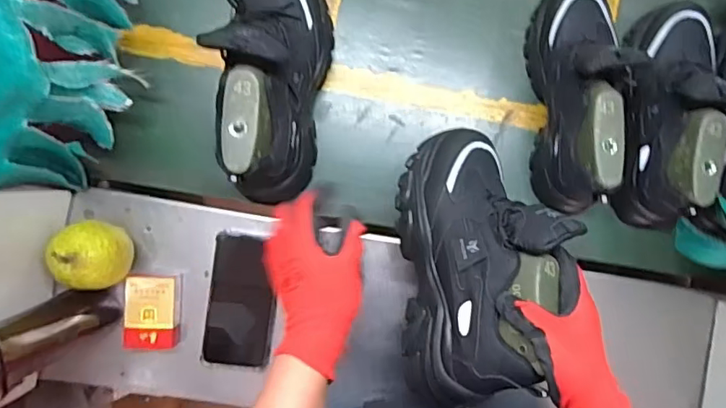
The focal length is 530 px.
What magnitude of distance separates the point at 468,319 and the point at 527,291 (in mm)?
63

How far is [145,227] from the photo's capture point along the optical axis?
2.326 ft

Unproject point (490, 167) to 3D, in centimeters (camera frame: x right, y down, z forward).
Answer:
(14.8, -4.1, 58.1)

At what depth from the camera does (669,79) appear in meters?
0.609

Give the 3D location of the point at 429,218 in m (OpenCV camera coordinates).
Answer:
(0.073, 0.015, 0.548)

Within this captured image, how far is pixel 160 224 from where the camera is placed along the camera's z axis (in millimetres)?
710

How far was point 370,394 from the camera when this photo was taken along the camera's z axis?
2.387 feet

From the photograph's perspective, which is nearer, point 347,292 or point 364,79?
point 347,292

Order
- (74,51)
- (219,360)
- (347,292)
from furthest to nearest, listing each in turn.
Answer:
(219,360) → (74,51) → (347,292)

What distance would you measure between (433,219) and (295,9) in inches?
12.36

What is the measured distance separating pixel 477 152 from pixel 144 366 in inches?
19.30

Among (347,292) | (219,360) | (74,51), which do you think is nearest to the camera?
(347,292)

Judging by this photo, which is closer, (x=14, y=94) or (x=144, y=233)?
(x=14, y=94)

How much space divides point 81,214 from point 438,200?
443 millimetres

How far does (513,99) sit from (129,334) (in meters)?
0.574

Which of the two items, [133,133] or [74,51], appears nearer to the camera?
[74,51]

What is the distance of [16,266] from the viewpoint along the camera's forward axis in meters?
0.662

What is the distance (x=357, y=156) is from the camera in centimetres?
72.6

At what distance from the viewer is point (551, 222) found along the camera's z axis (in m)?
0.474

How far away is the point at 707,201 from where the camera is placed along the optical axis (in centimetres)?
56.1

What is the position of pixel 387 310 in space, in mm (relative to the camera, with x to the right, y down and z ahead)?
(39, 149, 739)

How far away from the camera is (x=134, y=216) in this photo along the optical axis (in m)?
0.705

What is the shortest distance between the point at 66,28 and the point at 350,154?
33.2 centimetres
